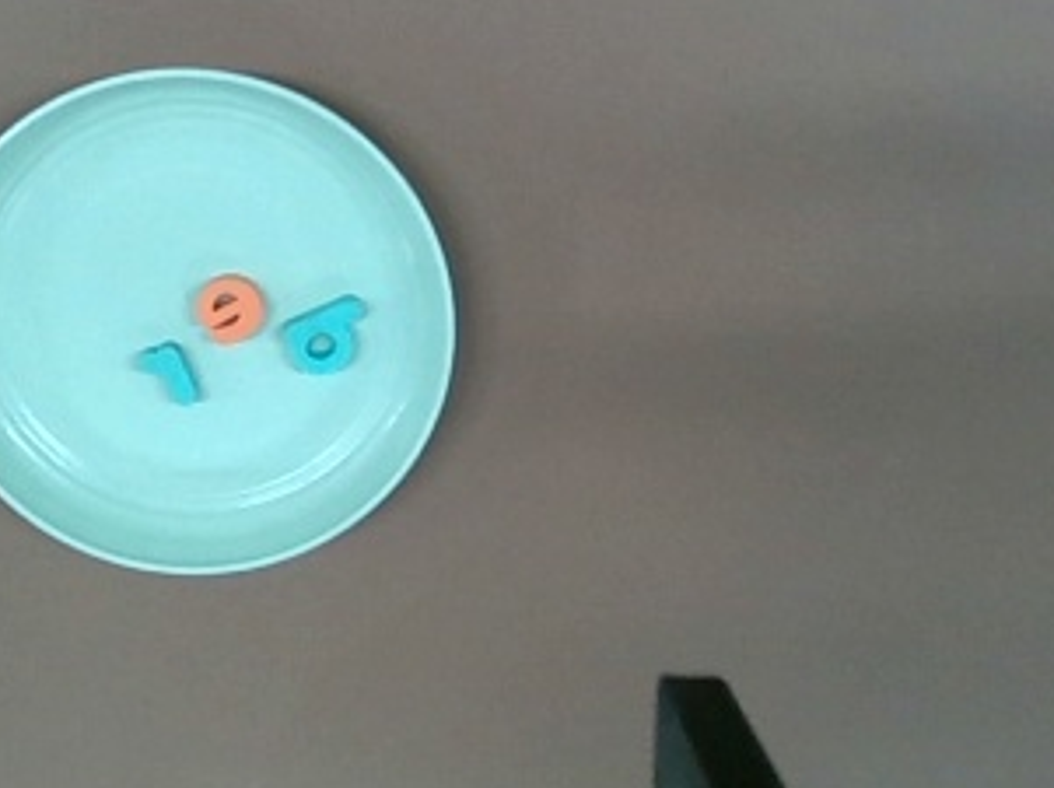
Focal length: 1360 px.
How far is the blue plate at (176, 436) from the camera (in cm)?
54.0
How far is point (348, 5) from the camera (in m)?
0.504
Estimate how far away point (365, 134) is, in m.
0.515
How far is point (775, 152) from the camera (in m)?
0.517
